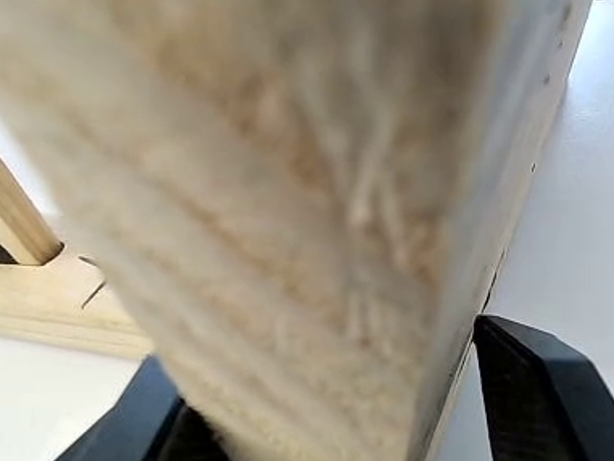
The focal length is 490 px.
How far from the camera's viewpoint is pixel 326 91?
3.6cm

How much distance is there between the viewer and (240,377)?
60 millimetres

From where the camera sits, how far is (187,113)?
0.133ft

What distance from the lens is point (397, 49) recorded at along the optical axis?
1.34 inches

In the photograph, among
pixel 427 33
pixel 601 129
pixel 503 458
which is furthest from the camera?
pixel 601 129

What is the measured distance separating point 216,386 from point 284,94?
0.041m

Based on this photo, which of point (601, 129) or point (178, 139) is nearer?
point (178, 139)

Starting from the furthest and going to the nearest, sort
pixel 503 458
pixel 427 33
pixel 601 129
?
pixel 601 129 > pixel 503 458 > pixel 427 33

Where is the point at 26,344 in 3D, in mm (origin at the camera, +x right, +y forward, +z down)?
(-88, 168, 37)

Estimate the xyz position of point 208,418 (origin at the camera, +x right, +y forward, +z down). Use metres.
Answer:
(-0.013, 0.067, 0.026)

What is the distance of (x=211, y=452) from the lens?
0.216 ft

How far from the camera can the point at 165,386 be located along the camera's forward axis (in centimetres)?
6.5

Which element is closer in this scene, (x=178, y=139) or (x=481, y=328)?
(x=178, y=139)

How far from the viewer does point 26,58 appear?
0.146ft

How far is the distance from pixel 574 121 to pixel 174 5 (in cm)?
23.1

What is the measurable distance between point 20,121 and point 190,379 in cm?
3.4

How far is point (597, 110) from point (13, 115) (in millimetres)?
245

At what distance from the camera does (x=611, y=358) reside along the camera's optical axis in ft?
0.424

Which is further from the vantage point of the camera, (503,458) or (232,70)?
(503,458)

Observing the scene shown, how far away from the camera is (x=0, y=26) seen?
1.75 inches

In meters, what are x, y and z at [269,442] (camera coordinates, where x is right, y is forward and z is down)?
(-0.005, 0.069, 0.030)

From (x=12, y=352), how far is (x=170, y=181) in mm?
154
